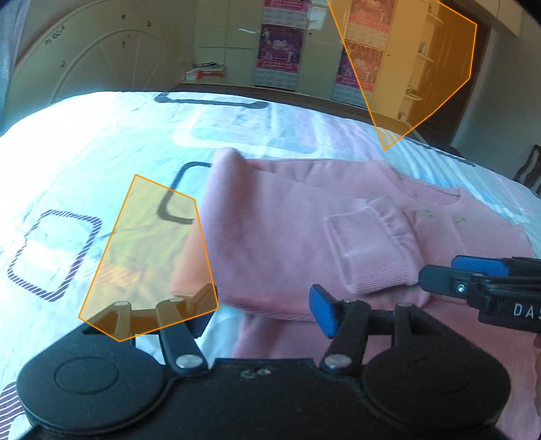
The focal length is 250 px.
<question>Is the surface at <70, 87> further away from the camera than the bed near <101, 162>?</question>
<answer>Yes.</answer>
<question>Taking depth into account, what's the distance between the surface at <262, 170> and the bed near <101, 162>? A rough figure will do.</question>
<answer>0.23 m.</answer>
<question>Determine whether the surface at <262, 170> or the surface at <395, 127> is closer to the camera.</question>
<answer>The surface at <262, 170>.</answer>
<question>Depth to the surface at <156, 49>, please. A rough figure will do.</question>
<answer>1.23 m.</answer>
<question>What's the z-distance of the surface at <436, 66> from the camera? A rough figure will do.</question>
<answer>2.02 m.</answer>
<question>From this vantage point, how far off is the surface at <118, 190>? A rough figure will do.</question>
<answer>0.26 m.</answer>
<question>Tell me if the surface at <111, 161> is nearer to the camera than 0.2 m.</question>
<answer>No.</answer>
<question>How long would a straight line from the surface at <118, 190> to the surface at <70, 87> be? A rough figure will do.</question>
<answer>0.91 m.</answer>
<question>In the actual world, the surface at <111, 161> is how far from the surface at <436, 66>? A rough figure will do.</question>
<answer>3.42 m.</answer>
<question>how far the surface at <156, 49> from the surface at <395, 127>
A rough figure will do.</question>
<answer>1.80 m.</answer>
